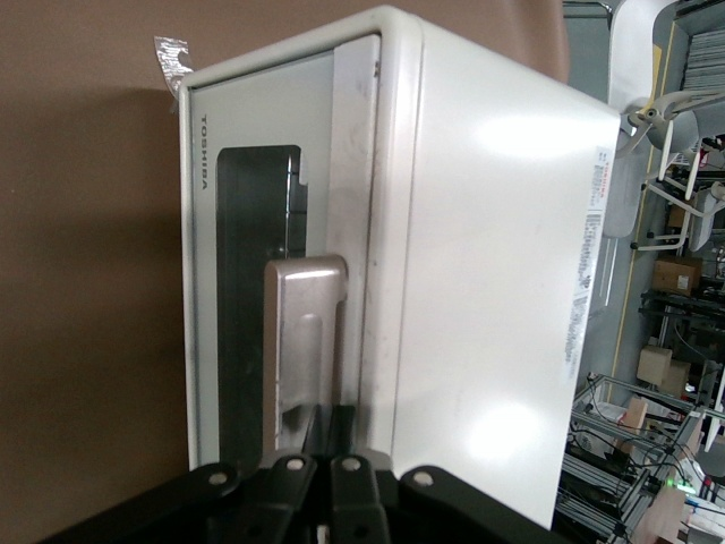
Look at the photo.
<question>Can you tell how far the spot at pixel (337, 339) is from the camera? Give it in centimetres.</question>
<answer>16.0 cm or so.</answer>
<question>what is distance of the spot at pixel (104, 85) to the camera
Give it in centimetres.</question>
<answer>25.5 cm, roughly.</answer>
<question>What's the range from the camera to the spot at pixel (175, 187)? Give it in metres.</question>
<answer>It's roughly 0.293 m from the lens.</answer>
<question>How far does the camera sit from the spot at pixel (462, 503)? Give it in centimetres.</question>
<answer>The depth is 9.2 cm.</answer>
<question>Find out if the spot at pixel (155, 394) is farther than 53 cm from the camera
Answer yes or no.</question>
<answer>No</answer>
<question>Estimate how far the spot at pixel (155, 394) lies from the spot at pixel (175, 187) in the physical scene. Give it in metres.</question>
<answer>I get 0.147 m.</answer>
